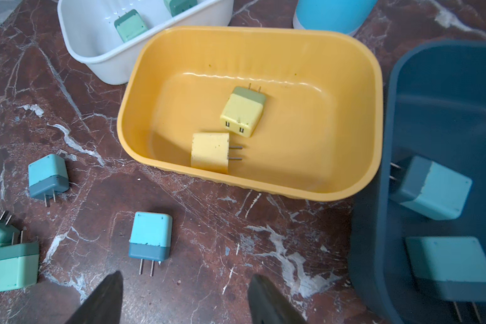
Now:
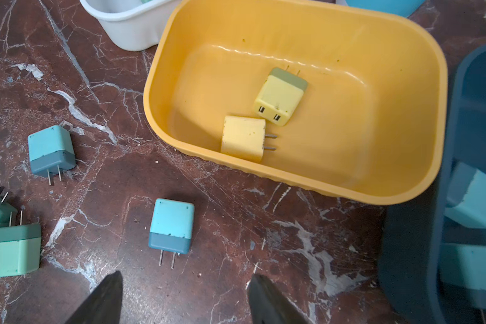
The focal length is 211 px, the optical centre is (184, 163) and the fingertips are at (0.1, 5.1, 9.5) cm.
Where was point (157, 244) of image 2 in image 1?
[136, 254]
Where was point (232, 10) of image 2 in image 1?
[194, 43]
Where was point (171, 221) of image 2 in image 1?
[148, 231]
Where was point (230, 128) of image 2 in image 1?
[198, 143]
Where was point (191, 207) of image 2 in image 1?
[167, 218]
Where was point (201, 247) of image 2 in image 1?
[180, 255]
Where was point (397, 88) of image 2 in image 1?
[348, 93]
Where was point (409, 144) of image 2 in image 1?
[358, 143]
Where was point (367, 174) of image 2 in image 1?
[330, 175]
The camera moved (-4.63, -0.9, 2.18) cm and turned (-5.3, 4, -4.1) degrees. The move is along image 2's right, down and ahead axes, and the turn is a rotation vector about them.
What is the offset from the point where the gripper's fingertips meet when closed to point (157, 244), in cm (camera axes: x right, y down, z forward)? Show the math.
In image 1: (136, 254)
Lens distortion: small
Without the rotation = (136, 254) rotated by (5.3, -4, 4.1) degrees = (117, 229)
Shift in x = 117 - 157 = -40 px
Pixels from centre = 117 - 184 = -67 px
Depth = (focal length * move right - pixels from centre * move ahead) / shift = (211 * (-4.63) - (-67) * 2.18) / (-40) = (-976.93 - (-146.06)) / (-40) = -830.87 / (-40) = 20.8 cm
Right of the camera ≈ -2.6 cm
Down from the camera ≈ 7.5 cm
Offset = (right, down, depth) - fingertips = (-2.6, 7.5, 20.8) - (0.1, 5.1, 9.5) = (-2.7, 2.4, 11.3) cm
Would the fingertips close on that exact spot? no
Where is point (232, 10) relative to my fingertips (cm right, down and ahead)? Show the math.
In image 1: (194, 43)
Lens distortion: small
Without the rotation = (194, 43) rotated by (5.3, -4, 4.1) degrees = (189, 17)
Shift in x = 189 - 232 = -43 px
Pixels from centre = 189 - 184 = 5 px
Depth = (focal length * move right - pixels from centre * move ahead) / shift = (211 * (-4.63) - 5 * 2.18) / (-43) = (-976.93 - 10.9) / (-43) = -987.83 / (-43) = 23.0 cm
Right of the camera ≈ 5.4 cm
Down from the camera ≈ -15.6 cm
Offset = (right, down, depth) - fingertips = (5.4, -15.6, 23.0) - (0.1, 5.1, 9.5) = (5.3, -20.7, 13.5) cm
Would the fingertips close on that exact spot? no
